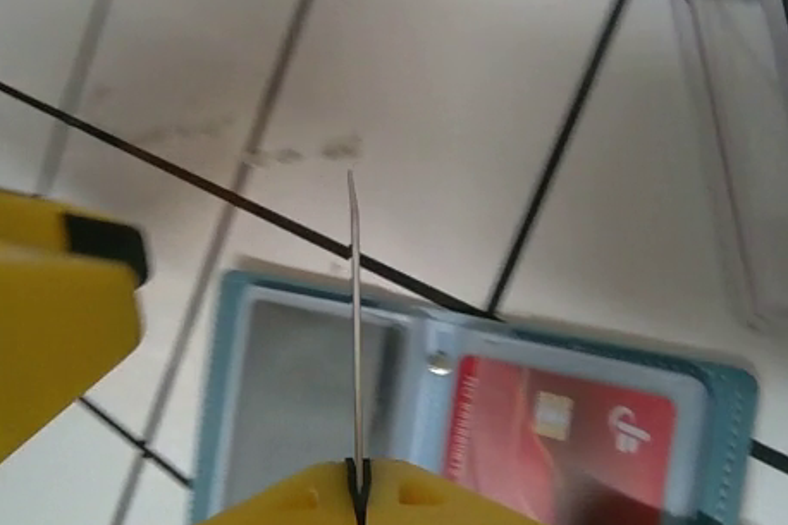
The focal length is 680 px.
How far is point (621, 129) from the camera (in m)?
0.178
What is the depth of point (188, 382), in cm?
24.4
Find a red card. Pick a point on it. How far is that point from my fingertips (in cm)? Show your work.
Where the fingertips would meet: at (362, 502), depth ≈ 9.3 cm
Red card: at (566, 450), depth ≈ 16.9 cm
Forward = object depth - fingertip depth = 16.9 - 9.3 = 7.6 cm
Right of the fingertips ≈ 5.3 cm
Down from the fingertips ≈ 1.5 cm
Total distance = sqrt(forward^2 + right^2 + down^2) = sqrt(7.6^2 + 5.3^2 + 1.5^2) = 9.4 cm
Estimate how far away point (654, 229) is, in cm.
17.2
